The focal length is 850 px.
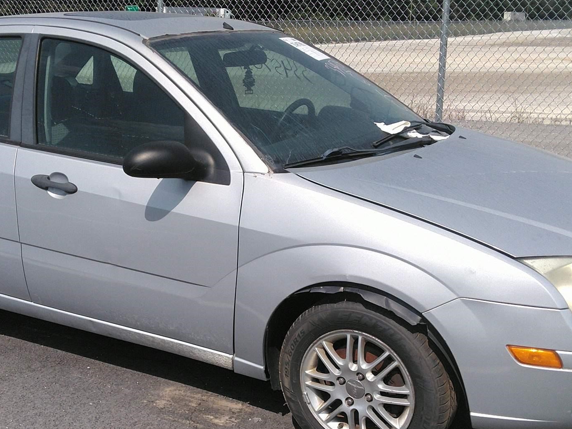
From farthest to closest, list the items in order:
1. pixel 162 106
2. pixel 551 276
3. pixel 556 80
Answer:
pixel 556 80 > pixel 162 106 > pixel 551 276

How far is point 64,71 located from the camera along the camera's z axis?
4.13 meters

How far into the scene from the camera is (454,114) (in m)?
13.5

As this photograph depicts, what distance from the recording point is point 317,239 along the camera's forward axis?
3.32 metres

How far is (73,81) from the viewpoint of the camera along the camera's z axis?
4101 mm

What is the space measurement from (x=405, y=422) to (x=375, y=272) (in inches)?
24.1

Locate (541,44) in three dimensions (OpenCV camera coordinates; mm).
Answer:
(5155, -3424, 17741)

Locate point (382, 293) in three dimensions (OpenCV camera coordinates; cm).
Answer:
(37, 30, 325)

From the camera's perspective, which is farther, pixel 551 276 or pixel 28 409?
pixel 28 409

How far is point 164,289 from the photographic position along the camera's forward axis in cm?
372

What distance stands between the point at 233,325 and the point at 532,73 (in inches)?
828

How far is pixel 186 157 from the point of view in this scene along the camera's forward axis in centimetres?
352

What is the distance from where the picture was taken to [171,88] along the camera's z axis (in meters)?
3.80

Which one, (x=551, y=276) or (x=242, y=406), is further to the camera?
(x=242, y=406)

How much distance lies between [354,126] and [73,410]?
6.23 feet

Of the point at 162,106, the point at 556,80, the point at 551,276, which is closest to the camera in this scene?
the point at 551,276

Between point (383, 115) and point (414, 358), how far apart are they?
1613mm

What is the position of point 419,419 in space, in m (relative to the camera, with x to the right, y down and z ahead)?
(0.51, 0.78, 3.24)

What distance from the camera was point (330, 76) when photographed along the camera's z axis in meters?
4.59

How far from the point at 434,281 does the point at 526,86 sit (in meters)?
17.6

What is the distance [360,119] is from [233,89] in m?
0.68

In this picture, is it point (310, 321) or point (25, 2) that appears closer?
point (310, 321)

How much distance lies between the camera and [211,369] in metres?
4.40
